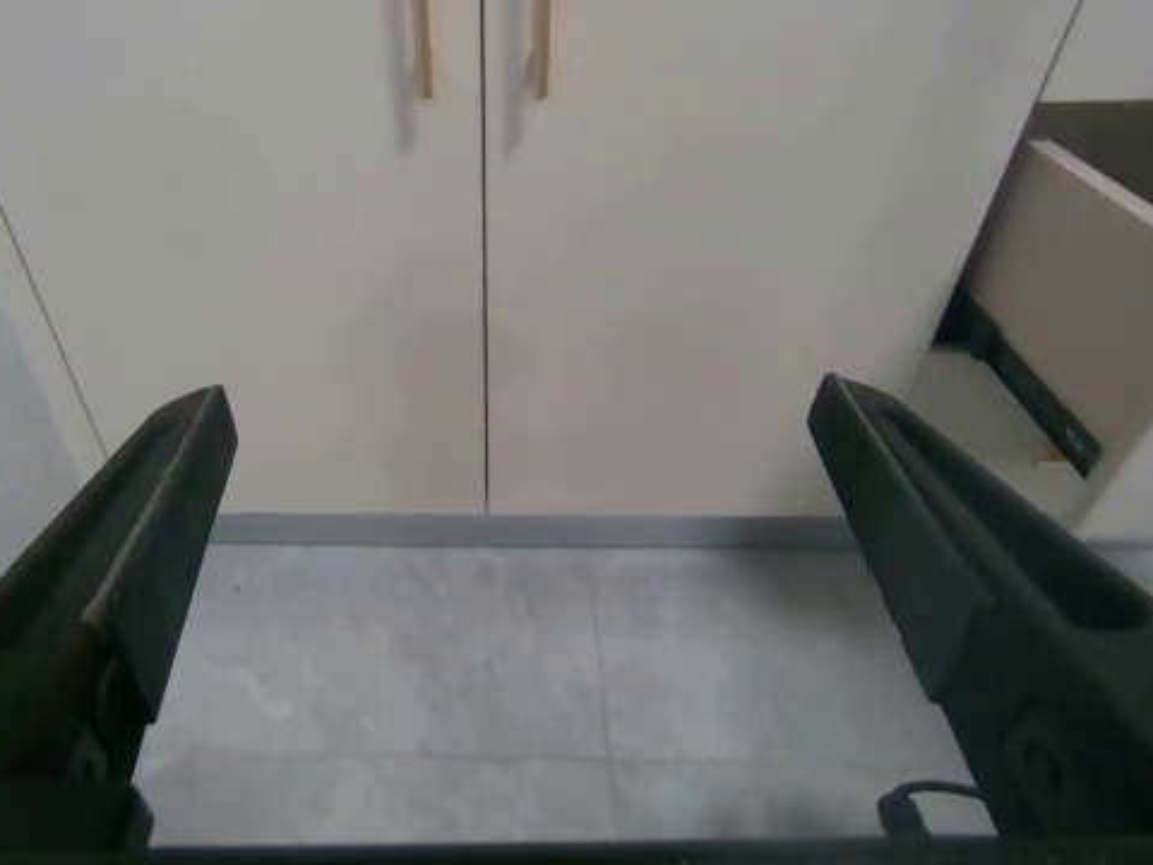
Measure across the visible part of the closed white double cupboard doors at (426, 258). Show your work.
True span ≈ 81.2 cm
Opposite edges: (25, 258), (962, 258)
Span in the image = 962 - 25 = 937 px
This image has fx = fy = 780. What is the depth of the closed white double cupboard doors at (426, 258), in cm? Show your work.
Distance = focal length * true span / span in the image = 780 * 81.2 / 937 = 67.6 cm
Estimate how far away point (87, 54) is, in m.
0.56
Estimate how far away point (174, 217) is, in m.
0.64
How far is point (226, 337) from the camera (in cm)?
72.5
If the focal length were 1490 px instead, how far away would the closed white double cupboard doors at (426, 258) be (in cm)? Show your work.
Distance = focal length * true span / span in the image = 1490 * 81.2 / 937 = 129.1 cm
